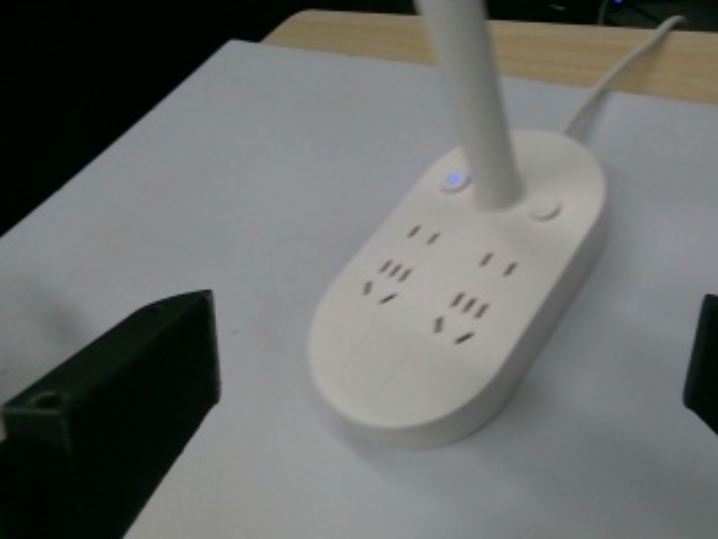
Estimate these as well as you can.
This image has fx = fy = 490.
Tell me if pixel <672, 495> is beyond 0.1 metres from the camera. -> Yes
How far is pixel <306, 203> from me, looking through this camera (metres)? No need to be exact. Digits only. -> 0.35
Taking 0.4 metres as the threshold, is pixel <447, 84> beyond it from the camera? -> No
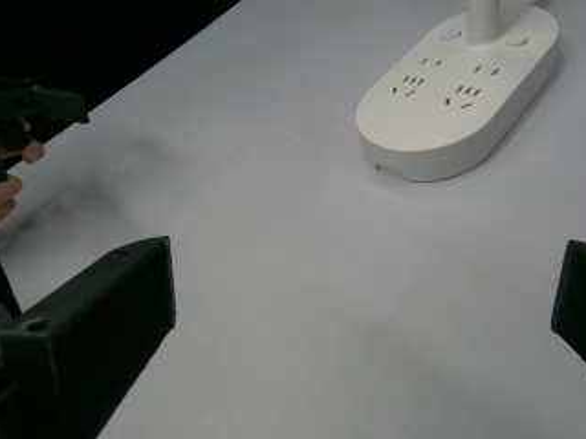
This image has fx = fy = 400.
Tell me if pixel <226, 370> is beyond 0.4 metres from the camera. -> No
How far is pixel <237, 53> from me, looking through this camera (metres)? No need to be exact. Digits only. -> 0.50
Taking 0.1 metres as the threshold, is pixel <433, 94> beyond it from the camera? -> Yes
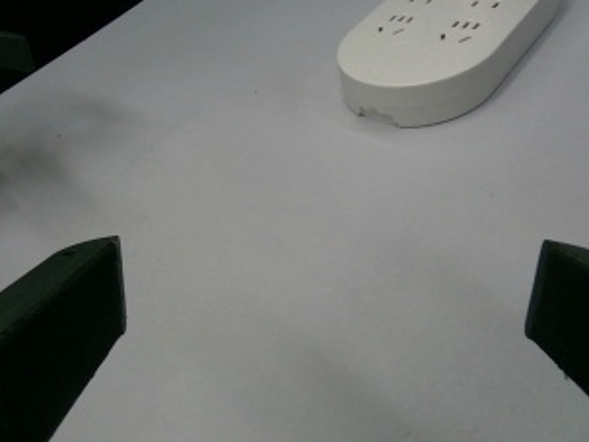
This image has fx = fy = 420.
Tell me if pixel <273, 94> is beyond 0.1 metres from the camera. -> Yes
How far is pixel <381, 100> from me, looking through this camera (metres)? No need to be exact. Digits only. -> 0.25
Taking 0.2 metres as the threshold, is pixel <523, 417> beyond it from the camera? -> No
